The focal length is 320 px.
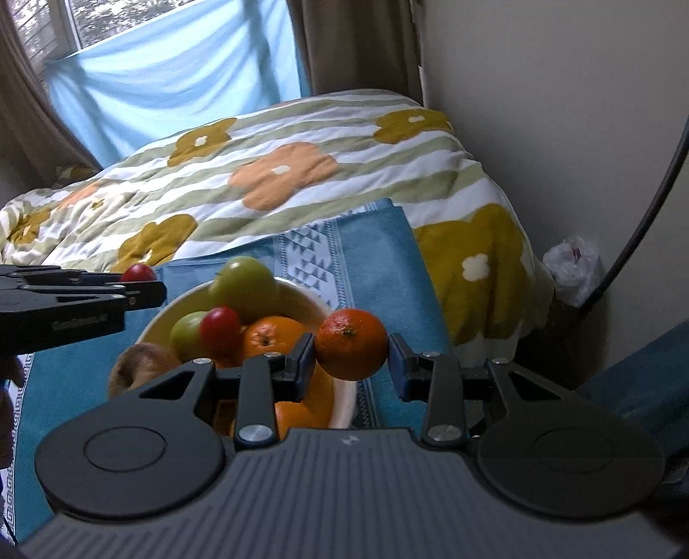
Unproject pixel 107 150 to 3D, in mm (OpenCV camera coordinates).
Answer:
(-1276, -606, 1268)

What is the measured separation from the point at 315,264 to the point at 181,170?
2.763 feet

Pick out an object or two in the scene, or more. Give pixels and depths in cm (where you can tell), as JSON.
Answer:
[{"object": "bowl", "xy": [321, 308]}, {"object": "orange", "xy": [352, 342], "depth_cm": 12.3}]

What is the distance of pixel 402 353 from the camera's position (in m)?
0.11

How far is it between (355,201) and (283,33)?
3.518ft

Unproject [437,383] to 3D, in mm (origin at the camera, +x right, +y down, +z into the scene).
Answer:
(23, 32, 78)

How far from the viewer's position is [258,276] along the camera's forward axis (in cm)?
22.8

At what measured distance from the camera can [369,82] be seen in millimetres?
1236

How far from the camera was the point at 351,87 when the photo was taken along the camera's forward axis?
1.24 meters

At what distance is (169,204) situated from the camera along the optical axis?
2.546 ft

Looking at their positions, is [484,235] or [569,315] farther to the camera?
[569,315]

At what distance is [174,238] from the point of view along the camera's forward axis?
68.0 centimetres

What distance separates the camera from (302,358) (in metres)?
0.11

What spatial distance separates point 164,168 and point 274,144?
1.416 ft

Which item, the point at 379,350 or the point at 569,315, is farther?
the point at 569,315

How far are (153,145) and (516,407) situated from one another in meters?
1.42

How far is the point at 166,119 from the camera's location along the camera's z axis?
1273 millimetres
